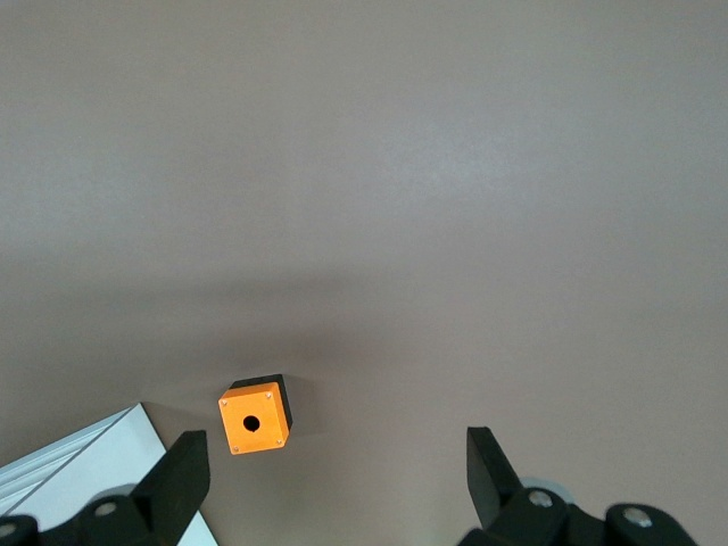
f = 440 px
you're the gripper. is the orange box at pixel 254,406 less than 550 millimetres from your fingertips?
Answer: yep
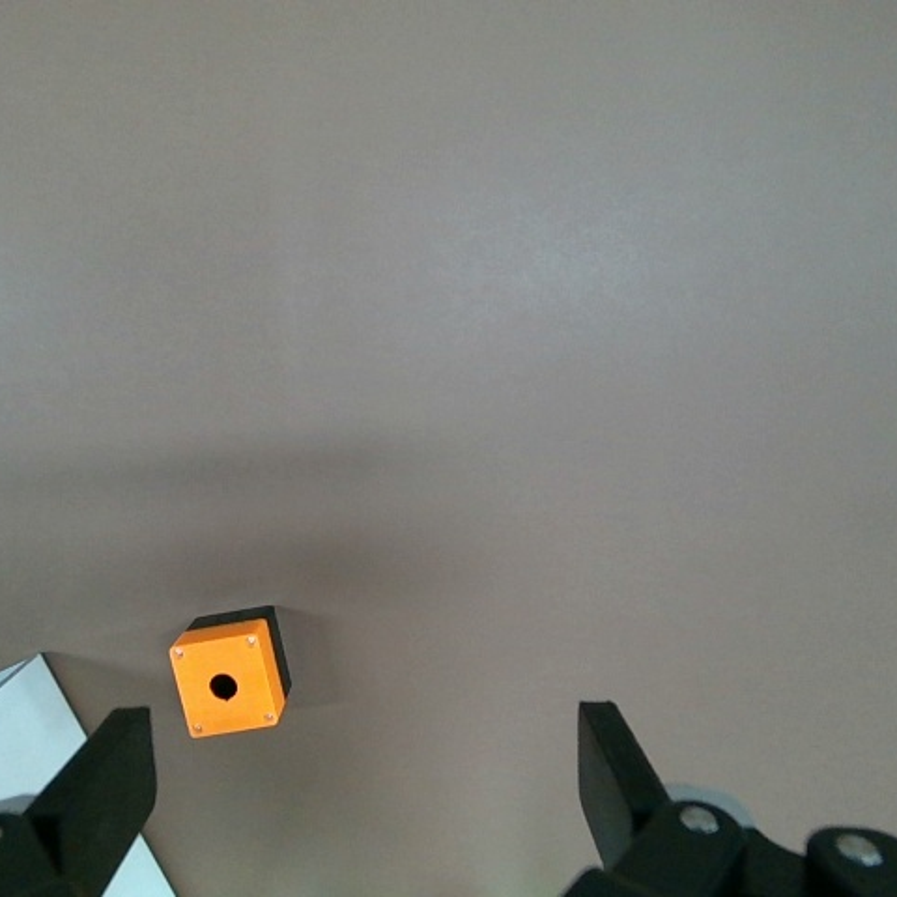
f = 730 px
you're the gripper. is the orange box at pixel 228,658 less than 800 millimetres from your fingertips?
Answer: yep
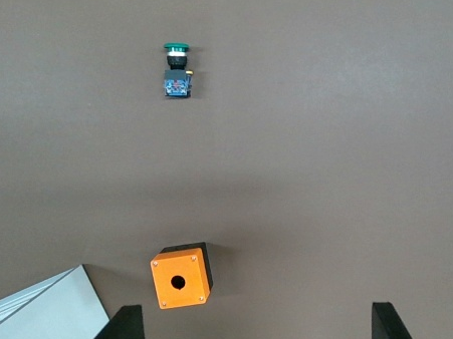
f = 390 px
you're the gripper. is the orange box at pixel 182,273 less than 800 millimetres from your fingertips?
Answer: yep
